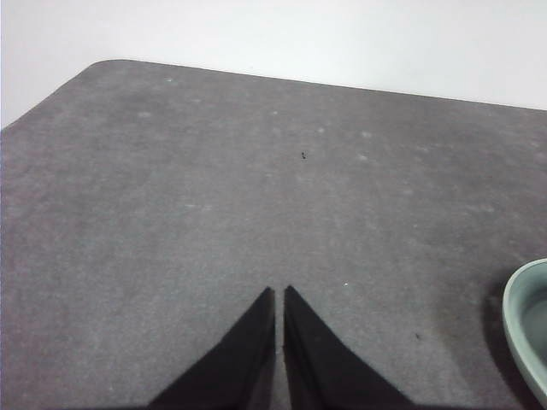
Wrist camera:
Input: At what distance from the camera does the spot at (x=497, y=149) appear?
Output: Around 56.2 cm
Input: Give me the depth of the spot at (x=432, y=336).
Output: Around 27.9 cm
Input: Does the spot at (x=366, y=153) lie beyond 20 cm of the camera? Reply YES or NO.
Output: YES
